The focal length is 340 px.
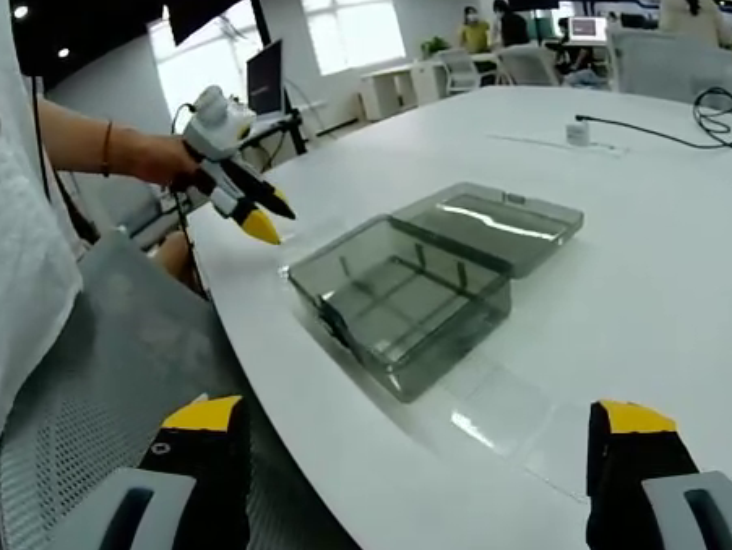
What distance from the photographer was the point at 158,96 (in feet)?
12.25

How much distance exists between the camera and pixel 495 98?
37.09 inches

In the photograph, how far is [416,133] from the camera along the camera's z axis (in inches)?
30.20

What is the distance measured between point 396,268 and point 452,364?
14.1cm

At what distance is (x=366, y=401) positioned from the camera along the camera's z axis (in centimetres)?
23.1

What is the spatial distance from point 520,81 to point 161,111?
14.985 ft

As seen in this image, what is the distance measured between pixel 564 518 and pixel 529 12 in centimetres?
430.3

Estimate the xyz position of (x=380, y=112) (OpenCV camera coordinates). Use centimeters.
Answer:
(15.8, -239.3, 468.2)

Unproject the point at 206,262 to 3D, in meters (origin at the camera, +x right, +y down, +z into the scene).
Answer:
(-0.260, -0.017, 0.516)

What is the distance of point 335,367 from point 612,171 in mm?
448

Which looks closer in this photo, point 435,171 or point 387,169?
point 435,171

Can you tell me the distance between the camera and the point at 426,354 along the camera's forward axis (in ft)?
0.67

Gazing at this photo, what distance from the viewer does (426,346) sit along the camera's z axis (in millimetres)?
198

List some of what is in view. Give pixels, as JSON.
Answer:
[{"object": "grey mesh chair", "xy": [145, 377]}, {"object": "smoky clear plastic box", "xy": [401, 297]}]

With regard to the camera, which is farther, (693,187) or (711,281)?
(693,187)

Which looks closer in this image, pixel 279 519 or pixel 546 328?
pixel 279 519

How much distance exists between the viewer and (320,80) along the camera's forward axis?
15.482 feet

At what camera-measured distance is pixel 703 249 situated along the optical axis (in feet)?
0.70
